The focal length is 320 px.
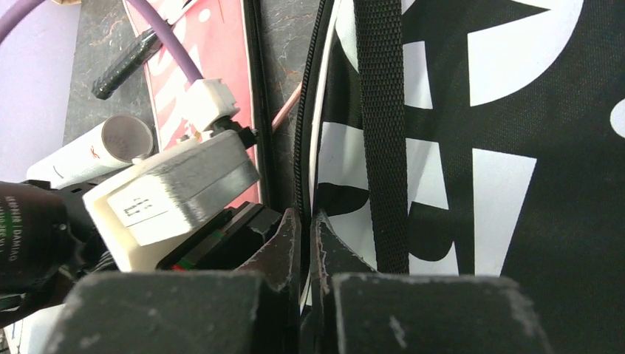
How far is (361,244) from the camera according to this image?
190 millimetres

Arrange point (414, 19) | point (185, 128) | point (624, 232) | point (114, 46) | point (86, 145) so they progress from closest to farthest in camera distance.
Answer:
point (624, 232) → point (414, 19) → point (185, 128) → point (86, 145) → point (114, 46)

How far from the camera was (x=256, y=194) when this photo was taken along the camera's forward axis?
272mm

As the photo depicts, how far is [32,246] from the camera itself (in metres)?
0.15

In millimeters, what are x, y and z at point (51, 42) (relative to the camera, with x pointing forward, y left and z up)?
(688, 568, 292)

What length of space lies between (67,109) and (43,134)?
4.99 inches

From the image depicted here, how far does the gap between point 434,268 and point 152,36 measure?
0.41 metres

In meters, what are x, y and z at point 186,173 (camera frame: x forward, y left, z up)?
(0.113, 0.045, 0.001)

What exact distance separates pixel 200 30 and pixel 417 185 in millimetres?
302

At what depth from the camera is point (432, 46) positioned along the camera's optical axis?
195mm

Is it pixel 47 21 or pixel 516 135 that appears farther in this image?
pixel 47 21

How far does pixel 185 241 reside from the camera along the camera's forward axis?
0.499 ft

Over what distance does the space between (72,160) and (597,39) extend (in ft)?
1.95

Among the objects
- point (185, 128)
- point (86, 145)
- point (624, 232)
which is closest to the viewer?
point (624, 232)

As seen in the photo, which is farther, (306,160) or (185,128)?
(185,128)

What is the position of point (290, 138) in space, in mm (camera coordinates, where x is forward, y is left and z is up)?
(288, 19, 34)

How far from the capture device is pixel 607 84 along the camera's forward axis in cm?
15.6

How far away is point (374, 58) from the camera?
0.14m

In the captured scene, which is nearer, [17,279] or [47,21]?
[17,279]

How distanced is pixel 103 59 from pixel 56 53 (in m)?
0.24

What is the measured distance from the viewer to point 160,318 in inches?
1.23

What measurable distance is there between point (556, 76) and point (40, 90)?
924mm

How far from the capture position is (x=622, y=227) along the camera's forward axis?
6.06 inches
